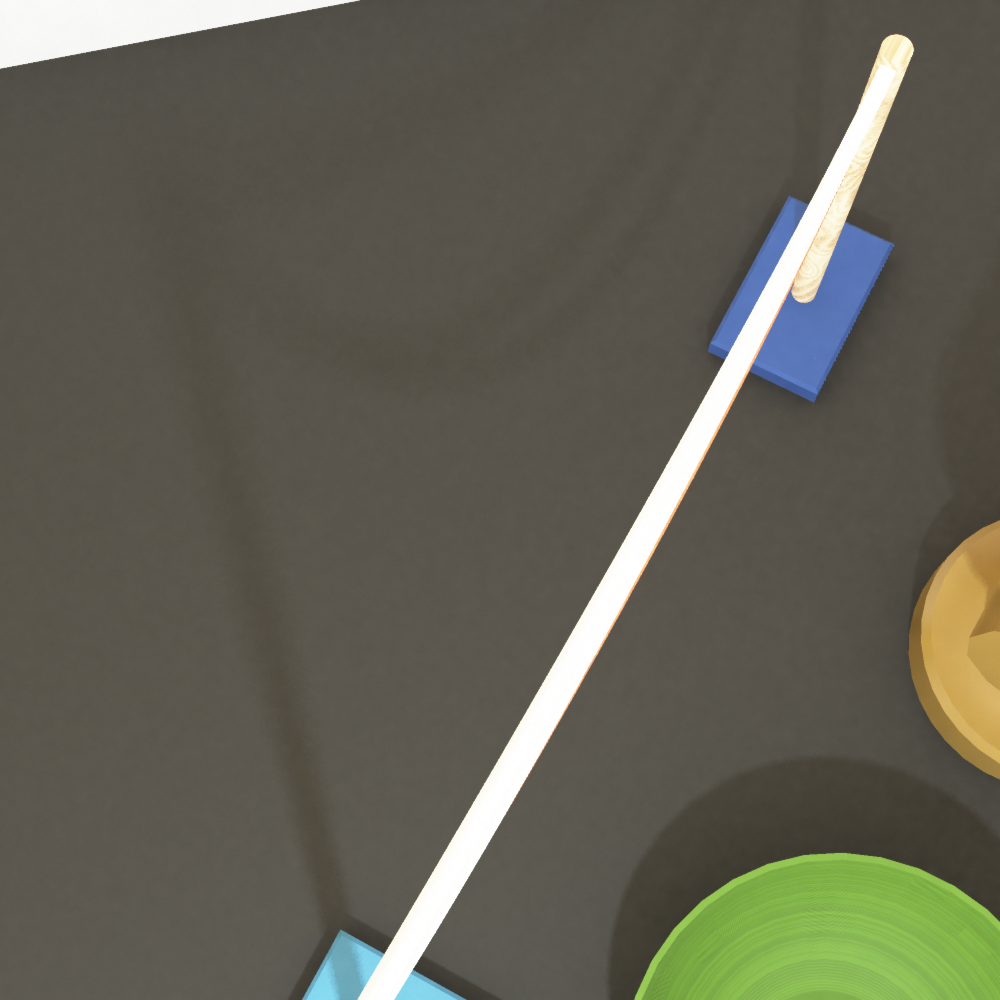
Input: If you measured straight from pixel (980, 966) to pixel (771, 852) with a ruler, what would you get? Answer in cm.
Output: 10.8 cm.
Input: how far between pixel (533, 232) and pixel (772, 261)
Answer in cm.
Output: 12.9 cm.
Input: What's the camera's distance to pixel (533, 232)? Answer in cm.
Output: 92.2 cm.
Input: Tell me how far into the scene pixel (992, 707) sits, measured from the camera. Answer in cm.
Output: 80.6 cm.
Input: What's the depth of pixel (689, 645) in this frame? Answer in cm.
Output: 85.1 cm.
